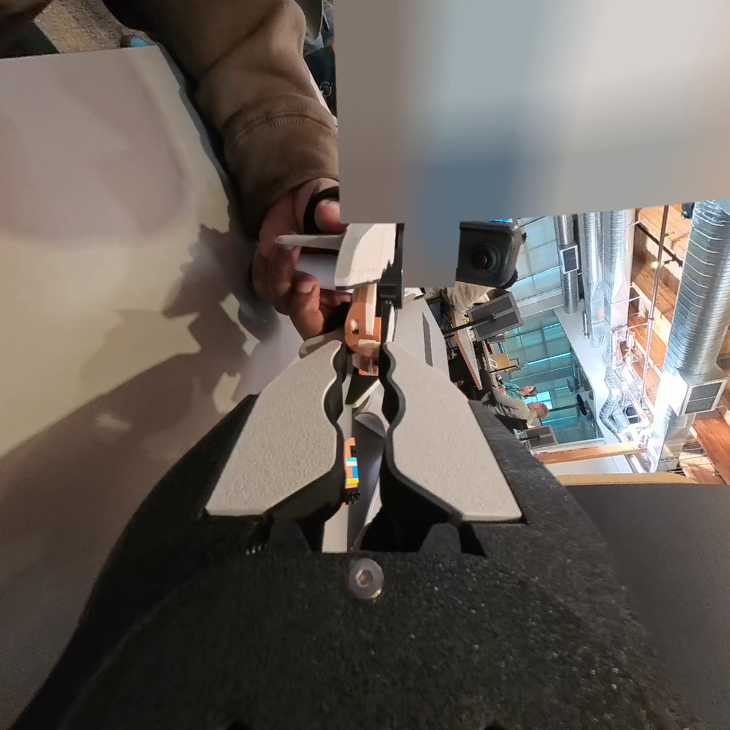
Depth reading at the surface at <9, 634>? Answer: 99 mm.
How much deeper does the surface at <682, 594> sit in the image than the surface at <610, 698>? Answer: 351 mm.
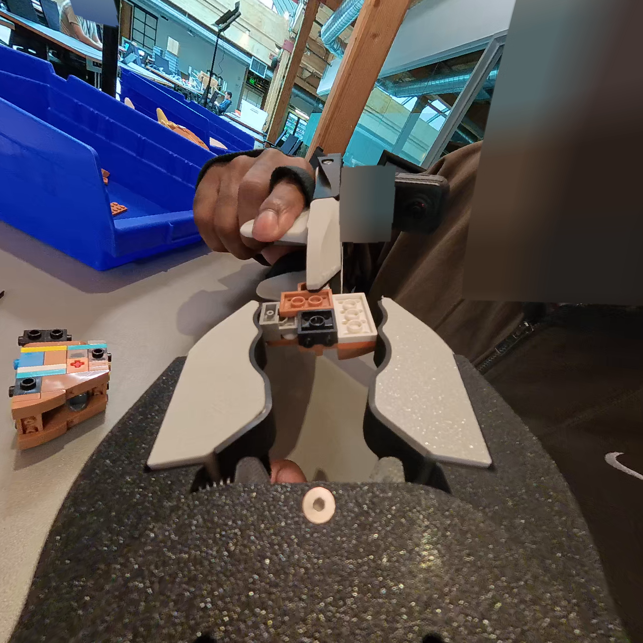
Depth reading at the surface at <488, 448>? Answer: 63 mm.
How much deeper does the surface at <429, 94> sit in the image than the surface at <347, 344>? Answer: 3887 mm.
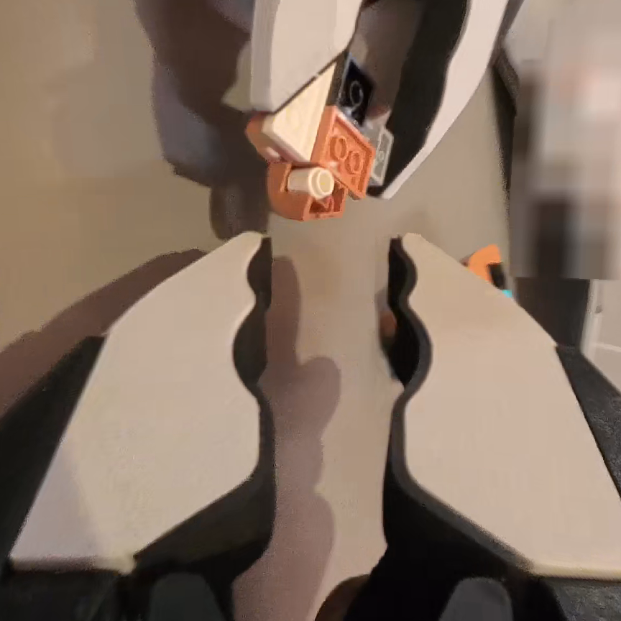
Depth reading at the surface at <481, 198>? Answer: 251 mm.
